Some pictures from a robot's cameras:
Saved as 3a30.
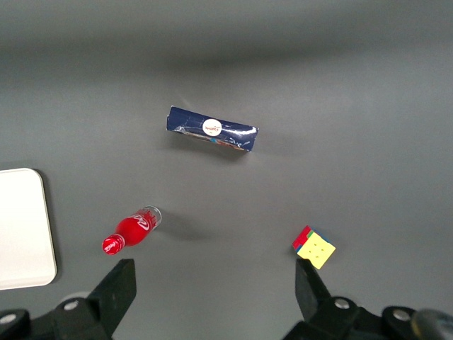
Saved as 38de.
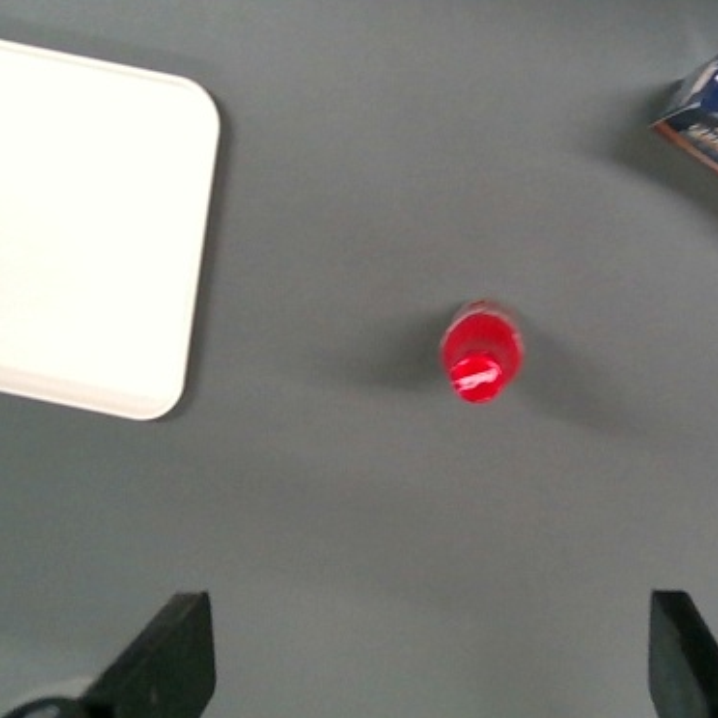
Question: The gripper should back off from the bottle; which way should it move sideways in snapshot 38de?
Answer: left

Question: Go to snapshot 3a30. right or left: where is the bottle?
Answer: left

